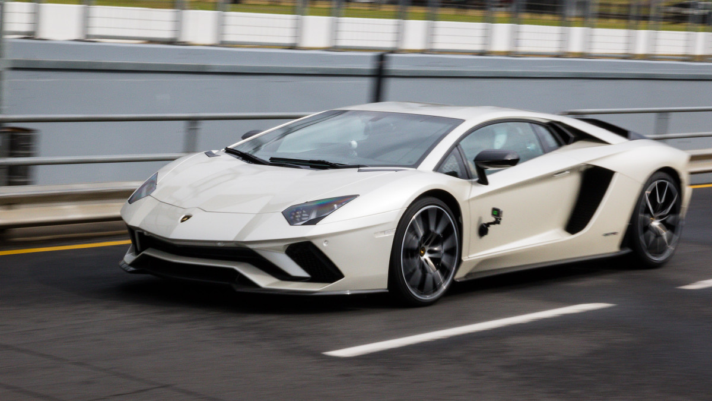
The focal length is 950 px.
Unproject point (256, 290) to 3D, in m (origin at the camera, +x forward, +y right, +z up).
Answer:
(5.25, -0.55, -0.50)

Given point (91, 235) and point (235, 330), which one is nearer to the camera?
point (235, 330)

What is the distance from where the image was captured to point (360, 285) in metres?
5.41

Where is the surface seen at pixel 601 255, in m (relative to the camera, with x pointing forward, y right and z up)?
(7.00, 1.82, -0.40)

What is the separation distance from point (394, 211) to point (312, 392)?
163cm

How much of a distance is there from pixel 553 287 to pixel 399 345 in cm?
214

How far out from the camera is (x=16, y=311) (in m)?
5.33

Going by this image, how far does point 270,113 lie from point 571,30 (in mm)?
9023

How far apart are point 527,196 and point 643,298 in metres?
1.05

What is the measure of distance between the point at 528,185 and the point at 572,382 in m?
2.18

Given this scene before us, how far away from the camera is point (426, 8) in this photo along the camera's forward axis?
14602 mm

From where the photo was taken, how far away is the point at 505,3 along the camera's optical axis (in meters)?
15.6

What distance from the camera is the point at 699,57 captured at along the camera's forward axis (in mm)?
18672

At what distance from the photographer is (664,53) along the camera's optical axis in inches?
714

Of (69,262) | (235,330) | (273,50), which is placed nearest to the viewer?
(235,330)

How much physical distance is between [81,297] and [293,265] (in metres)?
1.43

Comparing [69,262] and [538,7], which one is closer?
[69,262]

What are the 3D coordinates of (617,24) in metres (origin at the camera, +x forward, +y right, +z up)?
(17.33, 4.79, 3.22)

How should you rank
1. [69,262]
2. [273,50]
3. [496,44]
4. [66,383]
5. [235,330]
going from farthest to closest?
[496,44]
[273,50]
[69,262]
[235,330]
[66,383]

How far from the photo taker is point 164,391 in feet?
13.1

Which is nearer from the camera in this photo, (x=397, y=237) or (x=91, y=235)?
(x=397, y=237)

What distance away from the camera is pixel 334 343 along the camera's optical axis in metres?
4.88

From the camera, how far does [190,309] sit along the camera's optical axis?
5.45 meters
